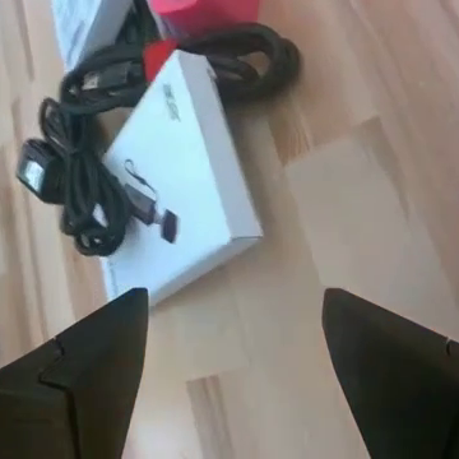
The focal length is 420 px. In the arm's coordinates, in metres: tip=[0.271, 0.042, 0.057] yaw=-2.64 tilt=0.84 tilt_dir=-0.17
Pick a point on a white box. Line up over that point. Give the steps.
White box: pixel (185, 180)
Where the gripper would land: (347, 297)
Gap right in the picture ≈ -0.044 m
Gap up in the picture ≈ 0.046 m
Picture right, in the arm's axes = (cos(yaw), sin(yaw)) = (cos(-2.64), sin(-2.64)) = (-0.877, -0.481)
Picture up, in the arm's axes = (-sin(yaw), cos(yaw)) = (0.481, -0.877)
Move = gap right · picture right + gap up · picture up = -0.044 · (-0.877, -0.481) + 0.046 · (0.481, -0.877) = (0.061, -0.019) m
Goal = tip + move = (0.271, 0.042) + (0.061, -0.019) = (0.332, 0.023) m
Length of the move = √(0.061² + (-0.019)²) = 0.064 m
Already lined up (within 0.02 m)? 0.064 ≥ 0.02, so no
